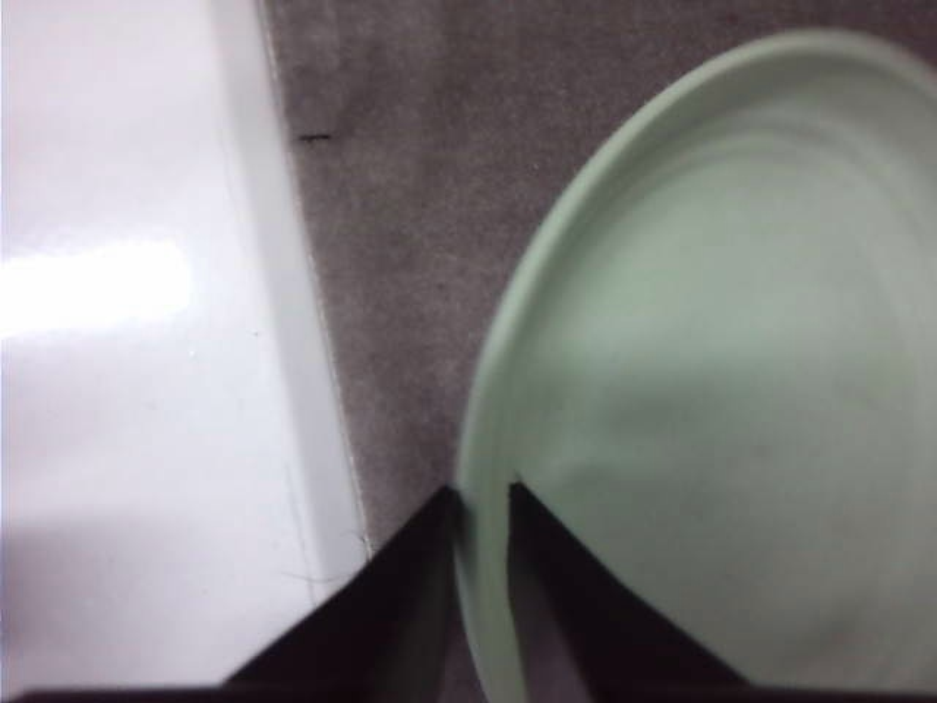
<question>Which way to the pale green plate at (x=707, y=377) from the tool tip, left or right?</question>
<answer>Right</answer>
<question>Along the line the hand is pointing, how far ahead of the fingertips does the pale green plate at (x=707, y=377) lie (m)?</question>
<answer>0.036 m</answer>
